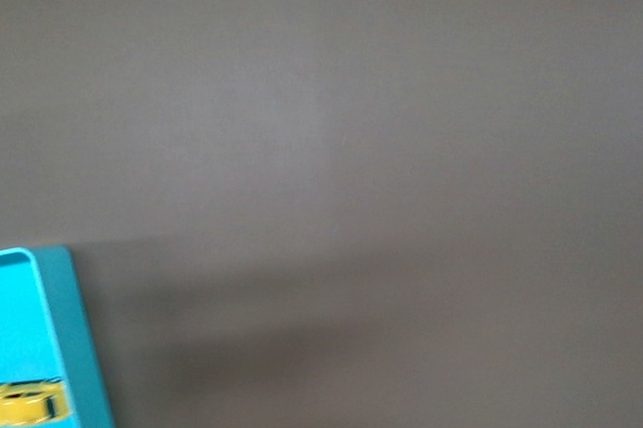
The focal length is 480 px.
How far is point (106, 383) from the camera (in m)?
0.536
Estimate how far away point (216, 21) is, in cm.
46.0
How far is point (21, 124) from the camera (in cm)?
47.5
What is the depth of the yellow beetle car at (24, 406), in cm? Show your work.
Real size ≈ 4.9 cm
Endpoints: (22, 382), (26, 426)
Size in the image = √((26 - 22)² + (426 - 382)²) = 44 px
Depth = focal length · real size / size in the image = 480 · 4.9 / 44 = 53.5 cm
